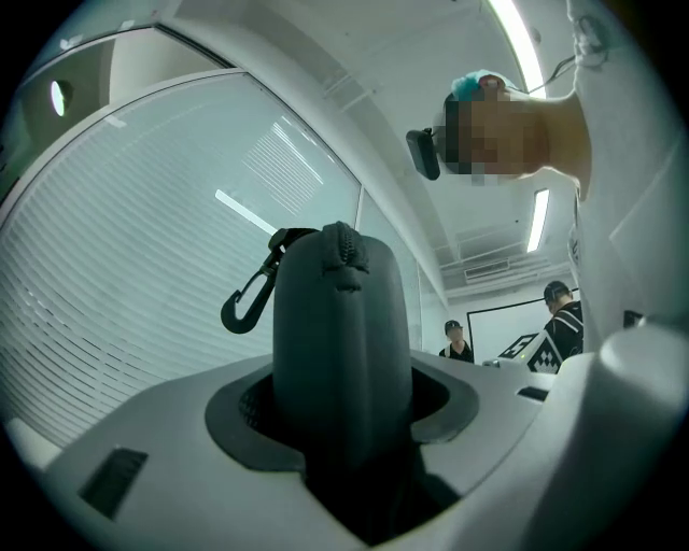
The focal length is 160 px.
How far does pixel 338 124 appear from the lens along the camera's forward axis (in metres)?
1.10

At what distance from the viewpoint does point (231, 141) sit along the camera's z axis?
40.8 centimetres

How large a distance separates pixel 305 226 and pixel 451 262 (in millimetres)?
3591

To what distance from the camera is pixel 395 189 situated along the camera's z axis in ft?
5.96

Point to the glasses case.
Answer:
(338,345)

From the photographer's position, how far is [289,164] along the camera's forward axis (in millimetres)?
605

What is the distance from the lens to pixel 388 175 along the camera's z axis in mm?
1758

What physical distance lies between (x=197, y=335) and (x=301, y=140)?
3.107 feet

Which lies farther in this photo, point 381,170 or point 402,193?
point 402,193

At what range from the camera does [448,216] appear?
88.50 inches

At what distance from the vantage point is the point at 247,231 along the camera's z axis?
1.392ft

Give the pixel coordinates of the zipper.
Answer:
(342, 253)

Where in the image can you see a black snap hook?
(251, 301)

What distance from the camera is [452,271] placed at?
3.28 m

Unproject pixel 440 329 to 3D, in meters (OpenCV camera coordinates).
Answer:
(1.430, 0.852, 2.138)

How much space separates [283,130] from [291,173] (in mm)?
286

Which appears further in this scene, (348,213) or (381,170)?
(381,170)

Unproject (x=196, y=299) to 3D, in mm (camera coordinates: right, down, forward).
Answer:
(-337, 62, 292)

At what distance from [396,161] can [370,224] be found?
1.35 metres

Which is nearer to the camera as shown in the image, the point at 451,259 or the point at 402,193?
the point at 402,193
